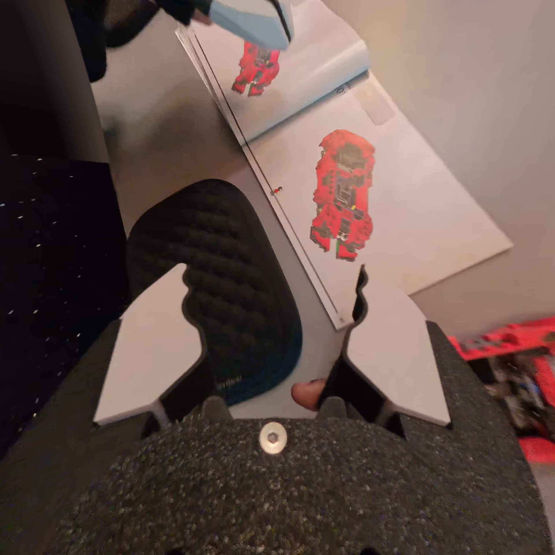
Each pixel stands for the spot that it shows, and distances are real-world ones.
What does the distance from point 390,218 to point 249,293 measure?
120 millimetres

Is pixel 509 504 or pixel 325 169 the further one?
pixel 325 169

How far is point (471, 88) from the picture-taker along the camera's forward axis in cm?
17.7

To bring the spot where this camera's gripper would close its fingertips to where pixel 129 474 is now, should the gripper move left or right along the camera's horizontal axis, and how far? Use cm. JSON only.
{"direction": "left", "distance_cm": 2.7}

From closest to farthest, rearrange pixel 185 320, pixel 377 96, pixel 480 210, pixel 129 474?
pixel 129 474, pixel 185 320, pixel 480 210, pixel 377 96

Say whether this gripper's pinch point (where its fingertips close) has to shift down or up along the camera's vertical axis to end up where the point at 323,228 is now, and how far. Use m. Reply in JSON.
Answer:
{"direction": "up", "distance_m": 0.031}

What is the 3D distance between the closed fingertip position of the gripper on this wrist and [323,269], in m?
0.053

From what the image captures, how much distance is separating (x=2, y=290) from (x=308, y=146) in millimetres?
255

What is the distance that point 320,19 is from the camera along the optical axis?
21.8 cm

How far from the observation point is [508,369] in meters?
0.135

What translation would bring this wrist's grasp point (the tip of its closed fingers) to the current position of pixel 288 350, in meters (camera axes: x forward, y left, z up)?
(0.018, -0.010, -0.060)

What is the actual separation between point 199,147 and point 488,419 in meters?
0.273

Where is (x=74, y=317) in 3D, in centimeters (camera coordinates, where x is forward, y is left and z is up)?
(18.8, 16.4, -3.2)

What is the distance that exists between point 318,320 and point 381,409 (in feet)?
0.375

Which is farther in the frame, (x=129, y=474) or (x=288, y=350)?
(x=288, y=350)

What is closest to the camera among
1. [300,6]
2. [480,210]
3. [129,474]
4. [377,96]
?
[129,474]

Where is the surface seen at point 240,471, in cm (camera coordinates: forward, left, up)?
(4.5, 0.7, -3.8)

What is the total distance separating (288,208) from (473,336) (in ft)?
0.520

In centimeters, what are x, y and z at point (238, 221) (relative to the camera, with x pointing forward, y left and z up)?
(18.6, 3.1, 4.5)

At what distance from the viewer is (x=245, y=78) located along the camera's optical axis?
22.8 cm

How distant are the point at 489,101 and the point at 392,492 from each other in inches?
9.95

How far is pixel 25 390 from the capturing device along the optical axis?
0.160 metres

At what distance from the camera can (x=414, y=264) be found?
0.545ft

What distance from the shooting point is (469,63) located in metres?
0.181

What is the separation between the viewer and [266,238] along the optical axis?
19.1cm

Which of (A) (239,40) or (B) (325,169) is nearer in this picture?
(B) (325,169)

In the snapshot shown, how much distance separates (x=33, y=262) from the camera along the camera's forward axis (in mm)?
182
